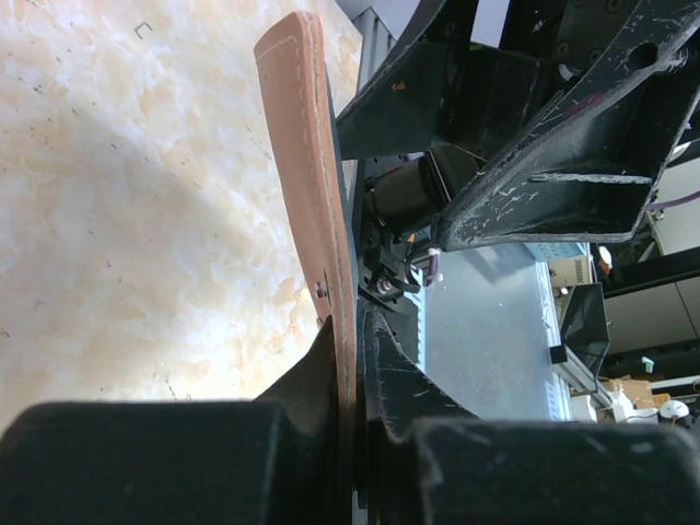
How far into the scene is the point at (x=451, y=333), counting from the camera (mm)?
504
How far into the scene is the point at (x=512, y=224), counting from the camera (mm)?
162
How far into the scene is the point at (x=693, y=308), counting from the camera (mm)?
3869
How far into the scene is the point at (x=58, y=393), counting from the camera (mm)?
199
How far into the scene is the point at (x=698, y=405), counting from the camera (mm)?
851
